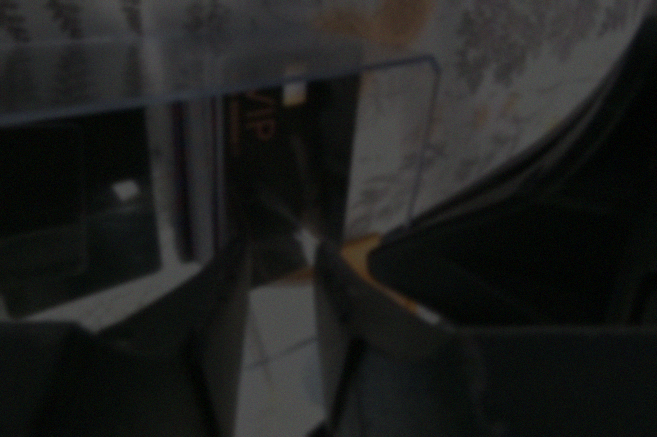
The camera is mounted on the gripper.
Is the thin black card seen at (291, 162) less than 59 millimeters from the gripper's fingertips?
yep
